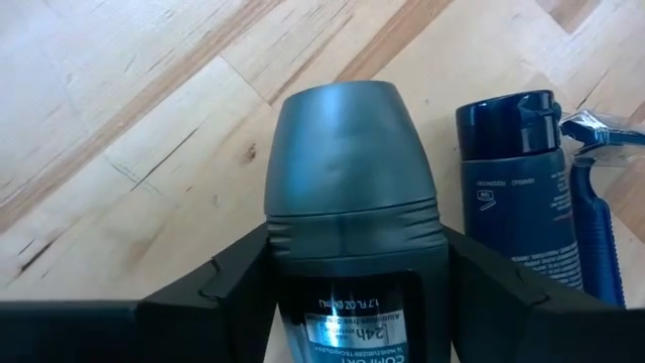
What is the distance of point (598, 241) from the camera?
0.112m

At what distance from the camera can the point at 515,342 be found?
62 millimetres

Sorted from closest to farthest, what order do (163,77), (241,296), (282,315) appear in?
(241,296) < (282,315) < (163,77)

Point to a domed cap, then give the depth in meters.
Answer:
(349, 151), 0.077 meters

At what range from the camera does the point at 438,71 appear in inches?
4.76

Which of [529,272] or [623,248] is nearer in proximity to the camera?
[529,272]

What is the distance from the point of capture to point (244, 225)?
4.15 inches

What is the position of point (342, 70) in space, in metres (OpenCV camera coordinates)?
(0.006, -0.040, 0.116)

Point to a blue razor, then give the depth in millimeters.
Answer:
(595, 218), 114 millimeters

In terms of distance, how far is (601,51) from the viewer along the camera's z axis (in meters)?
0.132

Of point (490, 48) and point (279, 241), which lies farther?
point (490, 48)

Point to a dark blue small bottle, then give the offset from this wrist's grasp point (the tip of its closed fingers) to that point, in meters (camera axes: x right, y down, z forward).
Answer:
[514,187], offset (0.044, -0.018, -0.017)

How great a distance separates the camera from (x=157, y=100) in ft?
0.347

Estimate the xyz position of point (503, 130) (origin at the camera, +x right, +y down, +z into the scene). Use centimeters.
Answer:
(5.1, -1.5, 9.2)

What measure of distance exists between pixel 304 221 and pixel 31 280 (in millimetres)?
86

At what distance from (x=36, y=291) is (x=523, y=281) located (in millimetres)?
129

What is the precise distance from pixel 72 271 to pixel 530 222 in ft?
0.446

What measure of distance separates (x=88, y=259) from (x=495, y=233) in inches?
4.82

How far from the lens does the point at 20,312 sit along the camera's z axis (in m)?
0.035

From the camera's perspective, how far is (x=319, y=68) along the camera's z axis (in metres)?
0.115
